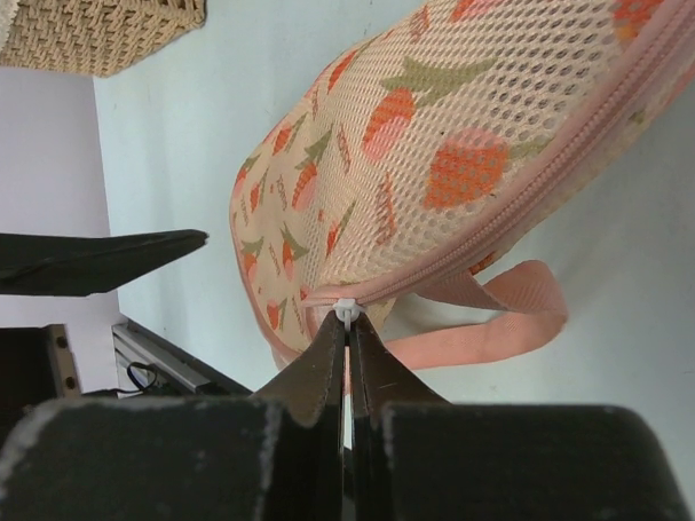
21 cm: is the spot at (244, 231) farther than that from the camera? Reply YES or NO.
YES
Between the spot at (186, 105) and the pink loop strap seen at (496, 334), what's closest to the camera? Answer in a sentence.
Of the spot at (186, 105) and the pink loop strap seen at (496, 334), the camera is closer to the pink loop strap seen at (496, 334).
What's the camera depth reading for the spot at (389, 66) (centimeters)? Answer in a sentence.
The photo places the spot at (389, 66) at a depth of 15.7 cm.
